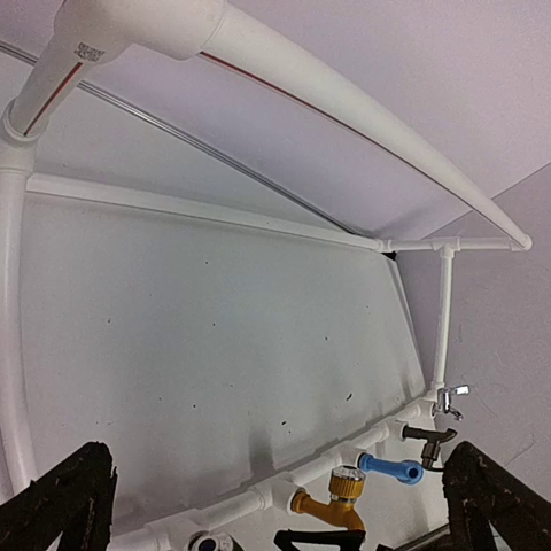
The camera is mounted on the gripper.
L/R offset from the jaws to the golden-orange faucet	right: 7 cm
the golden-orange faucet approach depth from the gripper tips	18 cm
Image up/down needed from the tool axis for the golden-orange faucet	down
